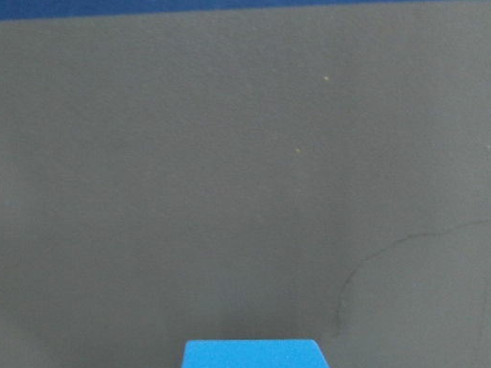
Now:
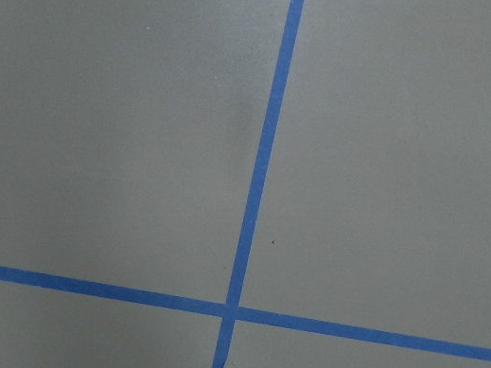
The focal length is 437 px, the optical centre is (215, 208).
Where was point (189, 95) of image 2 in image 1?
out of view
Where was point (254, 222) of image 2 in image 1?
out of view
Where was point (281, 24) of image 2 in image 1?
out of view
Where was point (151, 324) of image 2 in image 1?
out of view
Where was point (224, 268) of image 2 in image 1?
out of view
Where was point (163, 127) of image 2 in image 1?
out of view
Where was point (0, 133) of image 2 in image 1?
out of view
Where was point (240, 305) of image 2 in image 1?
out of view
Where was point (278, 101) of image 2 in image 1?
out of view
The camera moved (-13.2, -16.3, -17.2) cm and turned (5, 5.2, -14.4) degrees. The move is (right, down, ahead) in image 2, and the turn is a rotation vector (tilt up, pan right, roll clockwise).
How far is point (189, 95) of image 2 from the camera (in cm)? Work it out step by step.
Match in image 1: out of view, so can't triangulate
Estimated depth: about 31.8 cm
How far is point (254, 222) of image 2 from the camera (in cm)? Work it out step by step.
Match in image 1: out of view, so can't triangulate
Estimated depth: about 32.8 cm
